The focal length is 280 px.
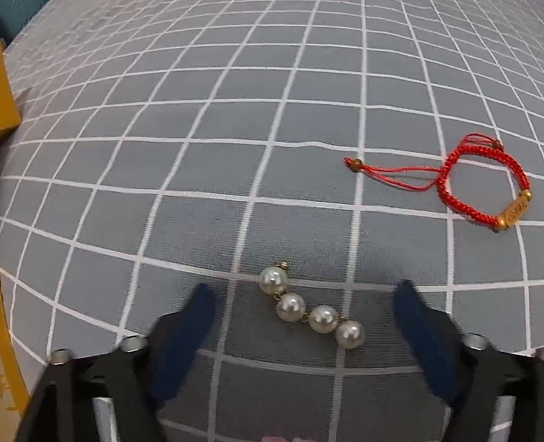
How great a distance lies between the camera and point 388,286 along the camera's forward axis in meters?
0.11

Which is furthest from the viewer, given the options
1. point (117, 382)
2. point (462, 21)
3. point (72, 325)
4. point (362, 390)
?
point (462, 21)

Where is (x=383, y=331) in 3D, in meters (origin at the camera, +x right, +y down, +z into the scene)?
(0.045, 0.046, 0.104)

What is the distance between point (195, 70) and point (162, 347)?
0.635 ft

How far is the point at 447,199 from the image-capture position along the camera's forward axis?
123 mm

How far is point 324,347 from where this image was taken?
104mm

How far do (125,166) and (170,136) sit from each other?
33 mm

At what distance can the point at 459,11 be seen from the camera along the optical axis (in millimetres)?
242

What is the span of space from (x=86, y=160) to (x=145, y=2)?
32.2cm

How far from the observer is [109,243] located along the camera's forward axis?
0.437 ft

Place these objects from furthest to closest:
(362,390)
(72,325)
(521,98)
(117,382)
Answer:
(521,98)
(72,325)
(362,390)
(117,382)

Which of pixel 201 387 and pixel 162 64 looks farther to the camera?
pixel 162 64

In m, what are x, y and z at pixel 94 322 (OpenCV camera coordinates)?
(-0.091, 0.050, 0.116)

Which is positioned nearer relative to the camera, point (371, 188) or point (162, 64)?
point (371, 188)

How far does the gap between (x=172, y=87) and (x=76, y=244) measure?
128 millimetres

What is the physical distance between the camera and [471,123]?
0.488 feet

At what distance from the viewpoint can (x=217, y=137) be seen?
0.16m

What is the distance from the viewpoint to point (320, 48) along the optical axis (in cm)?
19.2

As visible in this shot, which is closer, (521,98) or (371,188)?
(371,188)

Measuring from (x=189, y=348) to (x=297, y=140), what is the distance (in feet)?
0.38

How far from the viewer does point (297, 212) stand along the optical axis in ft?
0.43

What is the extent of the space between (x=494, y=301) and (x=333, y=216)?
92mm

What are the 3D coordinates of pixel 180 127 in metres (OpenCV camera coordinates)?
(-0.058, -0.057, 0.164)
